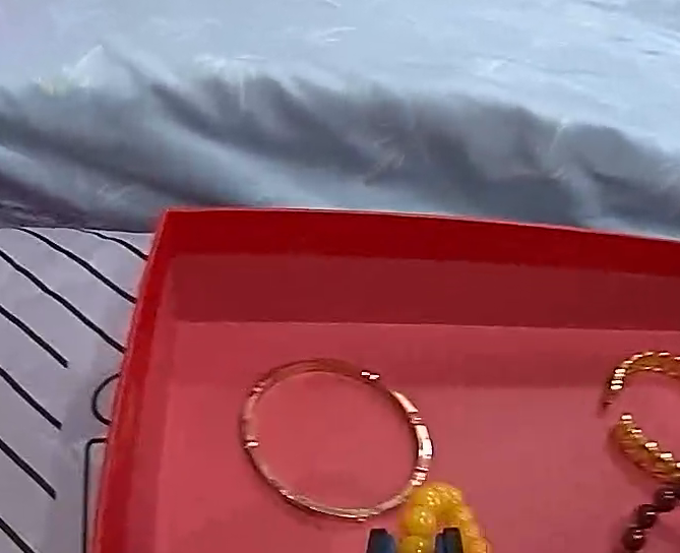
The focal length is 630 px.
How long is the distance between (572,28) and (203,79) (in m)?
0.33

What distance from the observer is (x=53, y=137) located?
1.025ft

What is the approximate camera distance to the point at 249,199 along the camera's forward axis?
0.34m

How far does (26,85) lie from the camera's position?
0.30m

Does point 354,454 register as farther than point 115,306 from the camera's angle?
No

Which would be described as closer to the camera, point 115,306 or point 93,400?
point 93,400

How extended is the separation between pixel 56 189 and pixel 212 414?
0.683 feet

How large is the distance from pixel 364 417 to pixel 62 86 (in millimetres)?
241

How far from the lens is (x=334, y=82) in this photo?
31.5cm

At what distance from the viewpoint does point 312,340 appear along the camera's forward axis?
218 mm

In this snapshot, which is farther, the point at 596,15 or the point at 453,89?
the point at 596,15

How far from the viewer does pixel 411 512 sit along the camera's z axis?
0.410ft

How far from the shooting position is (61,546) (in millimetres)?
153

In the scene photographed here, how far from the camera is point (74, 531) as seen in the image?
15.7 centimetres

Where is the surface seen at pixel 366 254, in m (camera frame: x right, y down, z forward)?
(0.009, -0.007, 0.209)

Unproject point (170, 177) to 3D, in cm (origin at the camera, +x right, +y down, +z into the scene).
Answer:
(-9.2, -5.6, 33.0)

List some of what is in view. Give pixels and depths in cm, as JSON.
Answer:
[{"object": "pale blue pillow", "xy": [465, 70], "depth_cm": 34.8}, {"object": "red box", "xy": [129, 436], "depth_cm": 14.2}]

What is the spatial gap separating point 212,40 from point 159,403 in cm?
23.7
